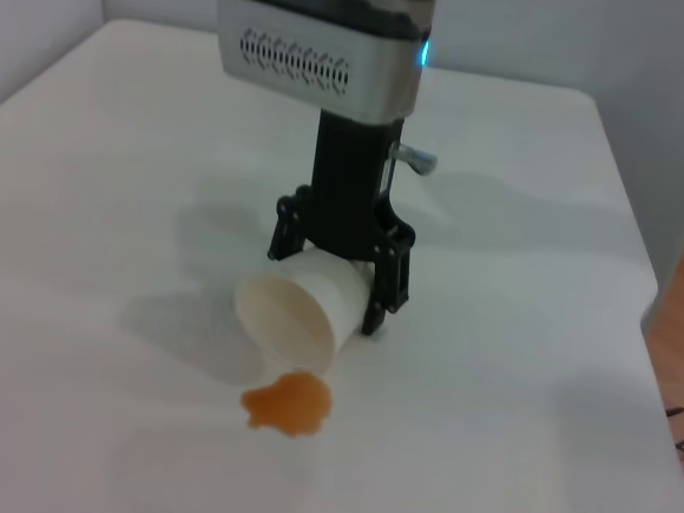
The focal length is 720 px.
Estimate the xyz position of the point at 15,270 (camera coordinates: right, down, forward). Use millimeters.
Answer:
(-221, 10, 493)

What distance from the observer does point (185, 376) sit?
433mm

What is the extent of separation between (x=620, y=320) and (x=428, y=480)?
221 millimetres

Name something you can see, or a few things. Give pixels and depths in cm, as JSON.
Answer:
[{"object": "tipped cup", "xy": [295, 313], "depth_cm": 44.6}]

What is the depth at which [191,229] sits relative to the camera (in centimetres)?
55.6

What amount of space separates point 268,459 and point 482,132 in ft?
1.578

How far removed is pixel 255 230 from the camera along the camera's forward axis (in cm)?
56.6

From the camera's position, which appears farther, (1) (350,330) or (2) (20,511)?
(1) (350,330)

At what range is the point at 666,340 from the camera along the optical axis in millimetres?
1807

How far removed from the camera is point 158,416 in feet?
1.334

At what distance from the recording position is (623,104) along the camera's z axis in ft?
2.896

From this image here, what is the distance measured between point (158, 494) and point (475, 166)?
0.448m

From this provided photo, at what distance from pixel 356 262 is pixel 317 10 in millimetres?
167

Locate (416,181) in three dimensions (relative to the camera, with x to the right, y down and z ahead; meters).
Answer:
(0.069, -0.070, 0.660)

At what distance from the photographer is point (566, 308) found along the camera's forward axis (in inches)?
20.94

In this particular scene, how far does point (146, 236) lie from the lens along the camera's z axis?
542 millimetres

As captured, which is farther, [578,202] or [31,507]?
[578,202]

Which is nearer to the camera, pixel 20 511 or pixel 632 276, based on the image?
pixel 20 511
